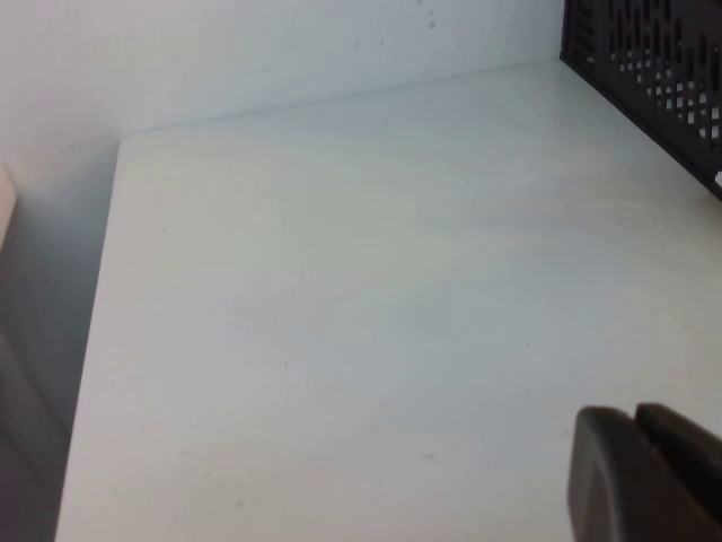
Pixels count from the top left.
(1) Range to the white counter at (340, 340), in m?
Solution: Roughly 0.354m.
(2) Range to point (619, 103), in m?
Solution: Roughly 0.511m.
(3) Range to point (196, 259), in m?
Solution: Roughly 0.425m.
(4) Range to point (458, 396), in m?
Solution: Roughly 0.316m.
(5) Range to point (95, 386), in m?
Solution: Roughly 0.349m.
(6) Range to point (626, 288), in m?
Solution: Roughly 0.356m.
